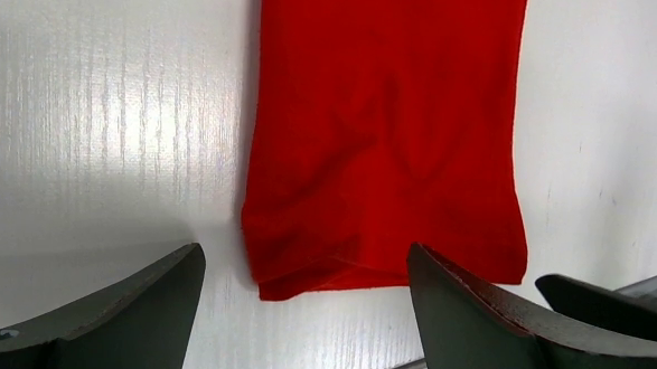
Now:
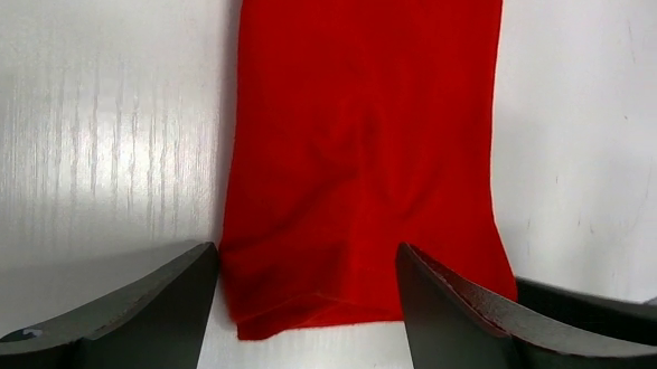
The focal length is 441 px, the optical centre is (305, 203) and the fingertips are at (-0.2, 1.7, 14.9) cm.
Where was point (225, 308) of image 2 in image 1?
[248, 268]
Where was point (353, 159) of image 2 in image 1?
[372, 127]
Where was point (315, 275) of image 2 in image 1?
[334, 238]
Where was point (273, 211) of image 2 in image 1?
[294, 178]
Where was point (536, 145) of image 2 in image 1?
[561, 113]
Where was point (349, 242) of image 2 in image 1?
[368, 208]
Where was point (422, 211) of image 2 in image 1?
[441, 179]
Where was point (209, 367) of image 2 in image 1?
[233, 324]
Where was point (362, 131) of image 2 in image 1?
[381, 99]
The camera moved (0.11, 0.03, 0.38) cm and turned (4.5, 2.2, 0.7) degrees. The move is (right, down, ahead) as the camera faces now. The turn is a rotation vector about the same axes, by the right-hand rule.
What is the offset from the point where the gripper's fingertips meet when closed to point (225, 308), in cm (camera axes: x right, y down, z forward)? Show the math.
Same point in image 1: (248, 268)
Lens distortion: small
With the camera's turn undone = (248, 268) rotated by (-4.5, -2.2, -0.7) degrees = (231, 305)
Disparity in x = 231 − 225 = 6 px, too small to triangulate
Estimated depth ≈ 15.3 cm
Right of the camera = (x − centre x) × depth / focal length = (225 − 305) × 15.3 / 441 = -2.8 cm
Down from the camera = (y − centre y) × depth / focal length = (308 − 203) × 15.3 / 441 = 3.6 cm
From the fingertips = (right, down, depth) − fingertips = (-2.8, 3.6, 15.3) − (-0.2, 1.7, 14.9) = (-2.6, 1.9, 0.4) cm
Between the fingers? maybe
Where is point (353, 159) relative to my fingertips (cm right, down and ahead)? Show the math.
Same point in image 1: (372, 127)
Lens distortion: small
With the camera's turn undone = (372, 127) rotated by (-4.5, -2.2, -0.7) degrees = (353, 162)
Disparity in y = 162 − 159 = 3 px, too small to triangulate
Estimated depth ≈ 16.7 cm
Right of the camera = (x − centre x) × depth / focal length = (353 − 305) × 16.7 / 441 = 1.8 cm
Down from the camera = (y − centre y) × depth / focal length = (159 − 203) × 16.7 / 441 = -1.7 cm
From the fingertips = (right, down, depth) − fingertips = (1.8, -1.7, 16.7) − (-0.2, 1.7, 14.9) = (2.0, -3.4, 1.8) cm
Between the fingers? no
